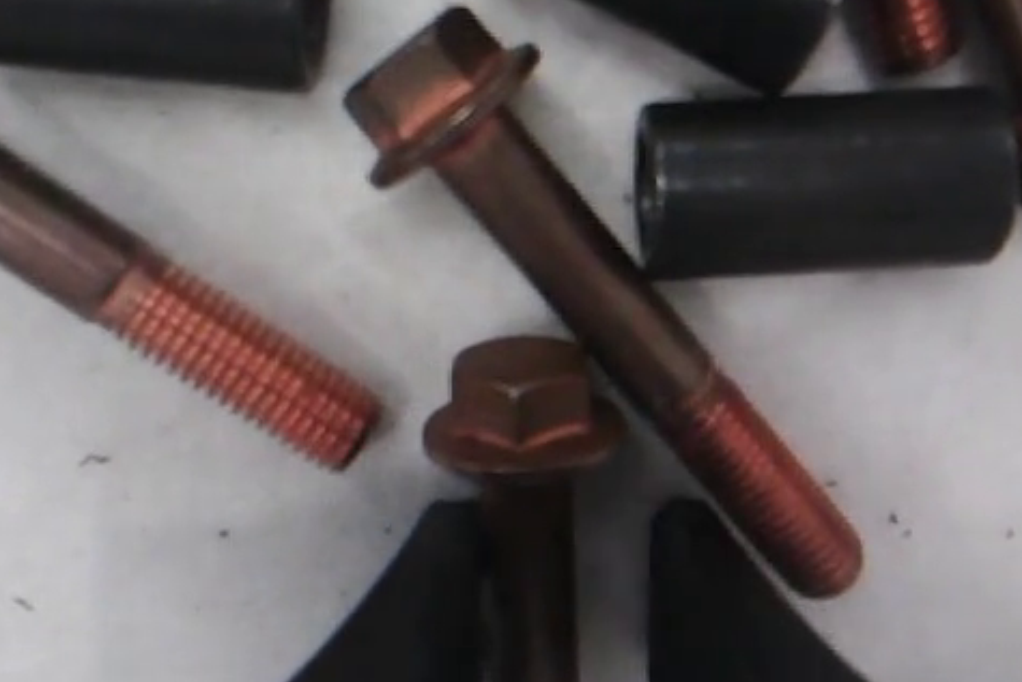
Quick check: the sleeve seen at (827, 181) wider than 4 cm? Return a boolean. false
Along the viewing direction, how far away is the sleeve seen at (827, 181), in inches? 4.2 in
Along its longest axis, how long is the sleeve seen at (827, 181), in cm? 3.8 cm
